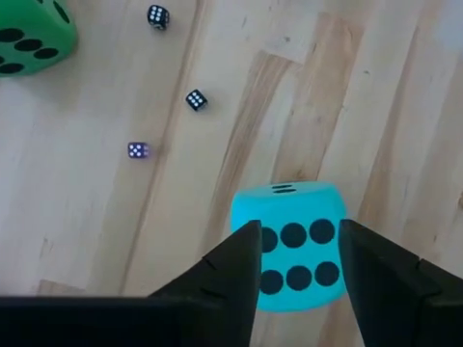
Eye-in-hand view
Of the two sideways gaps around the bright green die near x=18, y=32, is the gap to the left border the larger one?
a) yes
b) no
=> b
Sweeping the bright green die near x=18, y=32 farther from the teal die near x=297, y=208: fingers go on which side of the bright green die near x=18, y=32, left or right, in the camera view?
a) right
b) left
=> a
